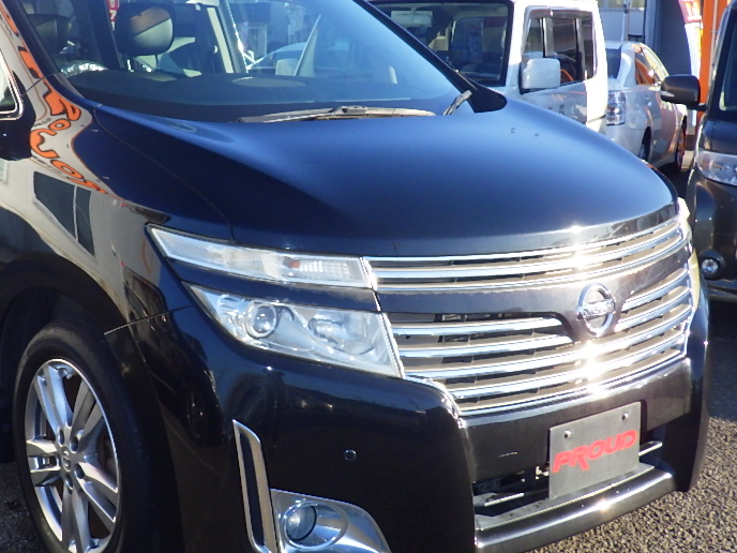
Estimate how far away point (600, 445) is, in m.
2.473
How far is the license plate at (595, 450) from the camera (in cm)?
248.2
